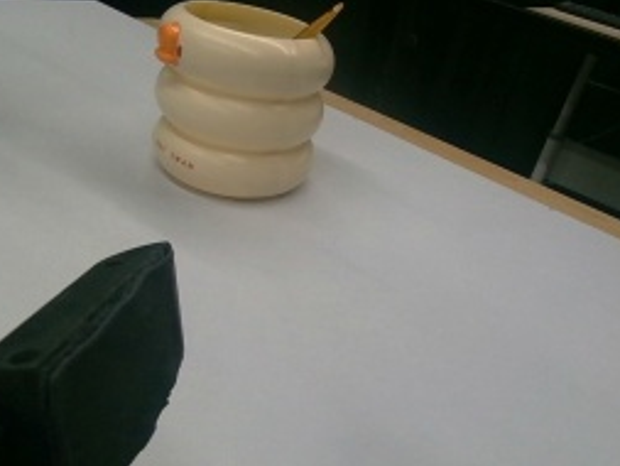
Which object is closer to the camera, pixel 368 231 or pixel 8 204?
pixel 8 204

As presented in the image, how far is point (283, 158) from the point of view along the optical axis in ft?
1.076

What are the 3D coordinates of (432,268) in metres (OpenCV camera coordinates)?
(0.073, 0.021, 0.311)

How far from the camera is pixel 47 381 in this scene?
0.059m

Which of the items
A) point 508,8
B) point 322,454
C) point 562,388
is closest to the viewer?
point 322,454

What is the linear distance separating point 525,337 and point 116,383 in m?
0.245

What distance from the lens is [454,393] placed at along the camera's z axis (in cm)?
22.9

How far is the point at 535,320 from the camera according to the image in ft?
0.933

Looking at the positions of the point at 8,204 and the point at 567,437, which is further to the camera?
the point at 8,204

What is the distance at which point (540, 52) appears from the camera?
1516 millimetres

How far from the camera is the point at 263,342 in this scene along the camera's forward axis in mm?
237

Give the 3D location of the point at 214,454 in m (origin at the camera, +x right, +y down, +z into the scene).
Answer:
(-0.032, 0.076, 0.187)

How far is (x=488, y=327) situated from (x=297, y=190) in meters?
0.157

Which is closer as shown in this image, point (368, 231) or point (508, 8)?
point (368, 231)

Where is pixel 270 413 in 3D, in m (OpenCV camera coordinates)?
(-0.014, 0.068, 0.205)

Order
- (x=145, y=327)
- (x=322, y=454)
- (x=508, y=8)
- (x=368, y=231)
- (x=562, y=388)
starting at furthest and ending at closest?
(x=508, y=8)
(x=368, y=231)
(x=562, y=388)
(x=322, y=454)
(x=145, y=327)

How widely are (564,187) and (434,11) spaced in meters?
0.695

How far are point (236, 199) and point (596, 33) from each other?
0.990 m

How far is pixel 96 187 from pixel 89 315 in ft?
0.884

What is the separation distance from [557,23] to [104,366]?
118.3 centimetres

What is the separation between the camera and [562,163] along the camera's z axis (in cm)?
161.6

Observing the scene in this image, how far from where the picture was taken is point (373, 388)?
8.82 inches

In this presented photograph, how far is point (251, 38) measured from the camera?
0.929 ft
